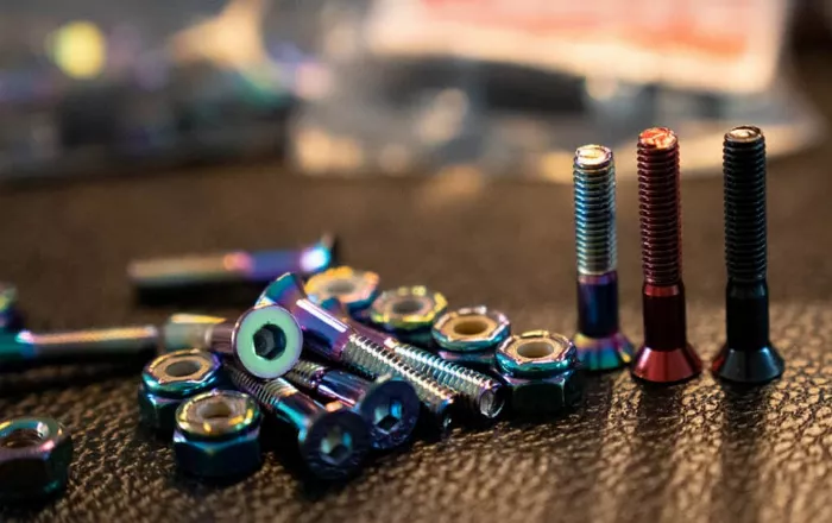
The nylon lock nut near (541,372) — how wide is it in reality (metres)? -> Somewhere near 0.010 m.
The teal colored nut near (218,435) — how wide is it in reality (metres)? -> Somewhere near 0.011 m.
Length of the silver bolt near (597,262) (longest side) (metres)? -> 0.028 m or so.
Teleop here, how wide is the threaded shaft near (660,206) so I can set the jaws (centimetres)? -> Close to 0.5 cm.
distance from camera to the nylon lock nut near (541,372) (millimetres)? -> It's roughly 205 mm from the lens.
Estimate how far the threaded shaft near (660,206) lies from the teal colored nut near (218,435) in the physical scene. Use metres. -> It comes to 0.058 m.
